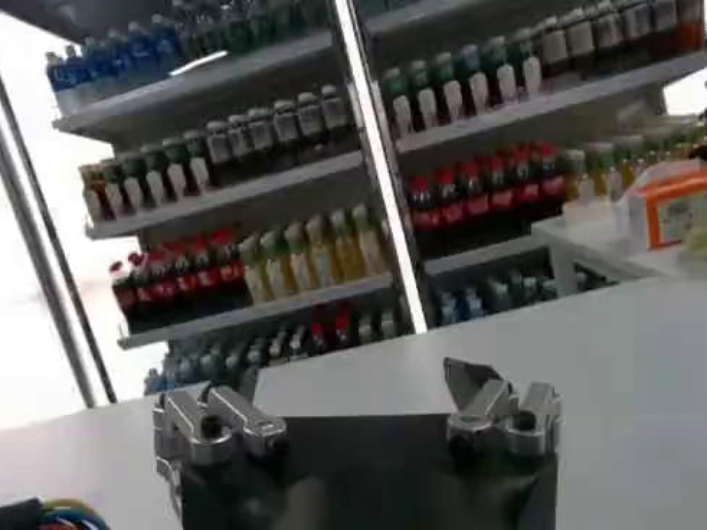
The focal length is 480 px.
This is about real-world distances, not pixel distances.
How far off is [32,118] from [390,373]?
7.144 feet

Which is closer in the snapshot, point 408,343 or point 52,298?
point 408,343

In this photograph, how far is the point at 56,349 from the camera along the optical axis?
2.206 meters

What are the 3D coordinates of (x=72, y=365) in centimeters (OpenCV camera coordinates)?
(-130.3, 46.3, 215.4)

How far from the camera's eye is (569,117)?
5.208 ft

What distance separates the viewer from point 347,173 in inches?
65.48

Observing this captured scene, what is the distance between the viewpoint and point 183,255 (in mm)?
1455

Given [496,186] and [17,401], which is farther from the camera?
[17,401]

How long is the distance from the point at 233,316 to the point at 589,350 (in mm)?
1103

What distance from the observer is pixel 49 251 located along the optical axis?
2105mm

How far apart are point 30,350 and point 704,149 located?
2.687 m

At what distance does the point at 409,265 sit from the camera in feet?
4.120

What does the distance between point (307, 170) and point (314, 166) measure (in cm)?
2.4

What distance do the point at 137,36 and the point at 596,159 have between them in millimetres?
1361

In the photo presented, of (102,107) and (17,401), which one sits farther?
(17,401)

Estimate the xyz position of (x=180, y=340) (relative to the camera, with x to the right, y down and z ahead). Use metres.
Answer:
(-0.628, 0.274, 1.706)

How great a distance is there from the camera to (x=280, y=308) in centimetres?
140.9

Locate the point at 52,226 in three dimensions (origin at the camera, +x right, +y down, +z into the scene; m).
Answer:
(-0.869, -0.110, 1.346)

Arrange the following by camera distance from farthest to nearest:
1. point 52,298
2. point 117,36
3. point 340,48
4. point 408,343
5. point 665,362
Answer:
point 52,298
point 117,36
point 340,48
point 408,343
point 665,362

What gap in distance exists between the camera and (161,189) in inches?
56.56

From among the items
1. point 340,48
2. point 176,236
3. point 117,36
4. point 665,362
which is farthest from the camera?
point 176,236

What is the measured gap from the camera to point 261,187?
1.368 metres

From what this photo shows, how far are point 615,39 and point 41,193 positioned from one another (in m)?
1.645
